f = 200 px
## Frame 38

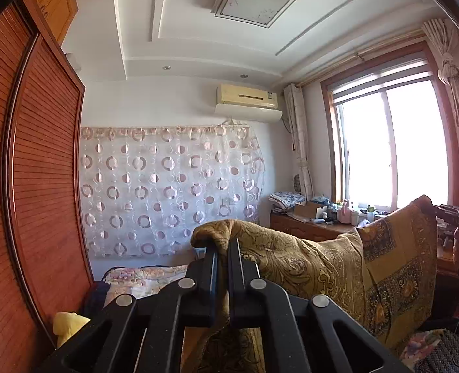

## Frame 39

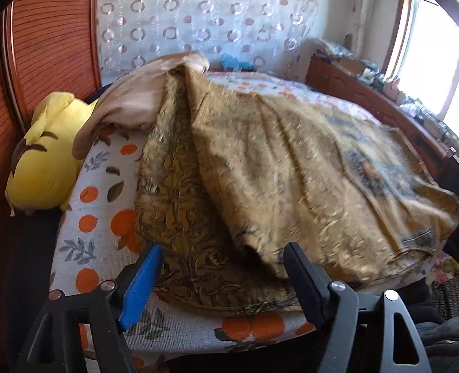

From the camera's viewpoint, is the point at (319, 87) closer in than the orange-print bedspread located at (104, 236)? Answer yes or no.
No
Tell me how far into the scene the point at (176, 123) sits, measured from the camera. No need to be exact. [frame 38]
2.1 m
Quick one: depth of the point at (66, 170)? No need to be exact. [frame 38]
0.8 m
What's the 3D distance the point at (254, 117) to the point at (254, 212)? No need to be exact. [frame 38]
1.1 m
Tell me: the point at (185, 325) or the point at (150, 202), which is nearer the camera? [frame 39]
The point at (185, 325)
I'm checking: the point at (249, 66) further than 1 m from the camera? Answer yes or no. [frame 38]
Yes
